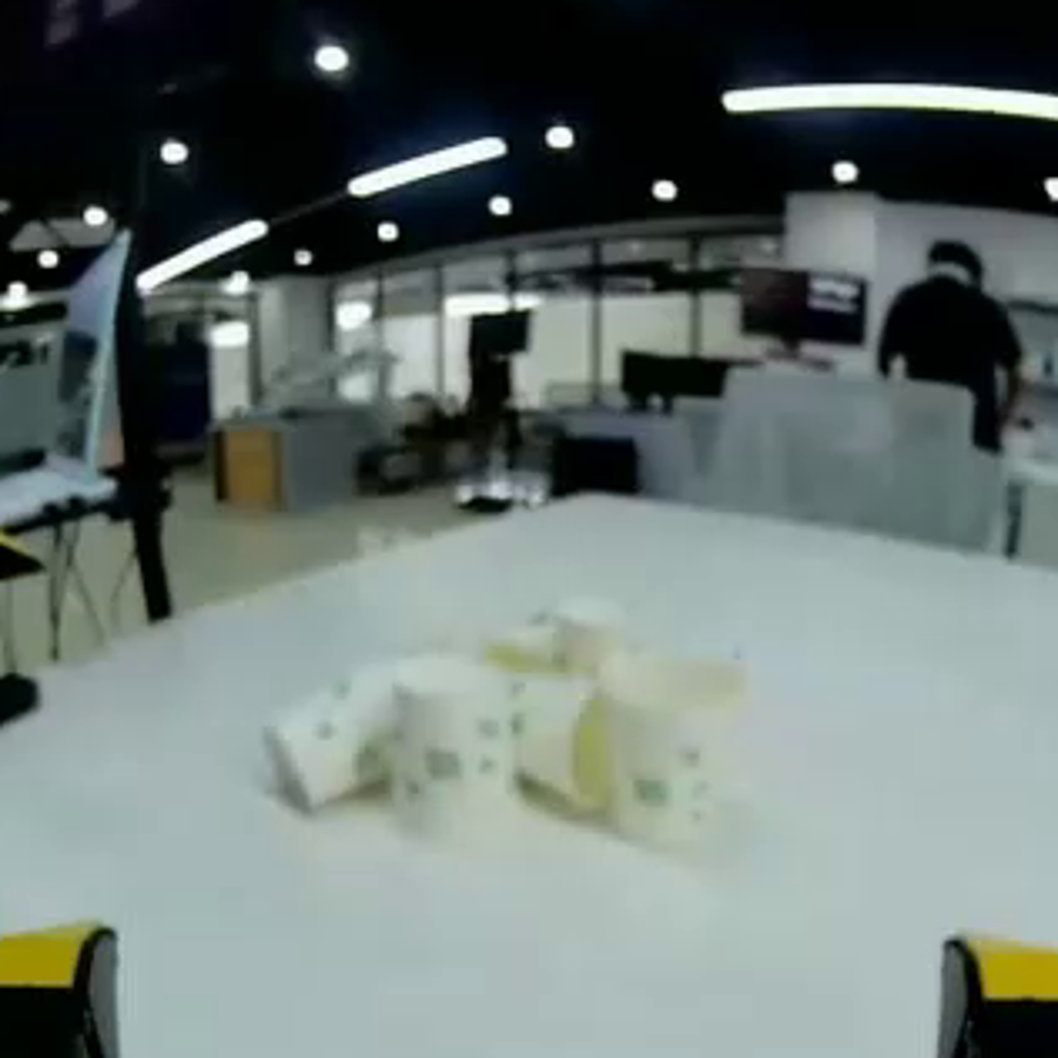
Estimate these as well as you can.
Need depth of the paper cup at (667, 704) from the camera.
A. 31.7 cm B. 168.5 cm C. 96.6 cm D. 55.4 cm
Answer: A
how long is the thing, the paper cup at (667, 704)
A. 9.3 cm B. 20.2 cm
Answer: A
